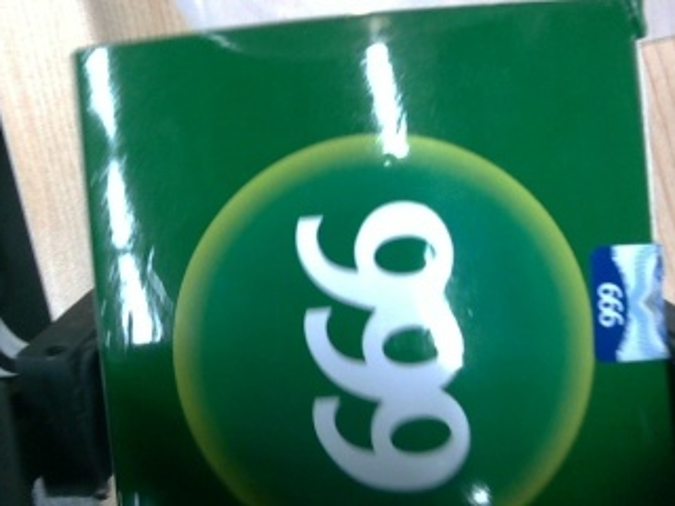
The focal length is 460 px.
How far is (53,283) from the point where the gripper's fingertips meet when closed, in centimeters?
9.1

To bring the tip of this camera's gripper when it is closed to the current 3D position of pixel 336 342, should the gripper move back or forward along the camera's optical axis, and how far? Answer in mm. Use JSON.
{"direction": "back", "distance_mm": 49}

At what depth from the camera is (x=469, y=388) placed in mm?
64

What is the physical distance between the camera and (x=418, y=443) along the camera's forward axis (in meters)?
0.06

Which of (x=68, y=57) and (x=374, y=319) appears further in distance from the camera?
(x=68, y=57)

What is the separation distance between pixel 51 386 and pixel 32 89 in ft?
0.35

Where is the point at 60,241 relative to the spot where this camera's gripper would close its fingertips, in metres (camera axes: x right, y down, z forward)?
(-0.087, -0.010, 0.020)

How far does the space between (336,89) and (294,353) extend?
3.7 centimetres

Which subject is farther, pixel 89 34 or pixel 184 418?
pixel 89 34

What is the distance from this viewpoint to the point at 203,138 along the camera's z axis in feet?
0.21

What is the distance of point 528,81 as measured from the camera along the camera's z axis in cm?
6.4

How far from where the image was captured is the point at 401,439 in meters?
0.06

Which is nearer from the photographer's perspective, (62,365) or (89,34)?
(62,365)

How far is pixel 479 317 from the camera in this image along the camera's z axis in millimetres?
64

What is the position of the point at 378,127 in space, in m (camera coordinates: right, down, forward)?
(0.006, -0.017, 0.063)

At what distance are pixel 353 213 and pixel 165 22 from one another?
109mm

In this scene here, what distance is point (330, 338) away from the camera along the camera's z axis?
64 millimetres

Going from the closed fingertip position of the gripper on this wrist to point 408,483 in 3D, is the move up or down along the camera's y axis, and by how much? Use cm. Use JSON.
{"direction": "down", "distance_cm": 2.6}

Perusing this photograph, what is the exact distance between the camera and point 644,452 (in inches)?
2.63

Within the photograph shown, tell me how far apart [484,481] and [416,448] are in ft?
0.04

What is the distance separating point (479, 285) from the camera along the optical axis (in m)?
0.06

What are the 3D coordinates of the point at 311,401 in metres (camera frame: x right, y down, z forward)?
(-0.004, 0.021, 0.064)

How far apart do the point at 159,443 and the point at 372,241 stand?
0.138ft

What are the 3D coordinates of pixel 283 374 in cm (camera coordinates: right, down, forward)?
(-0.8, 1.7, 6.4)
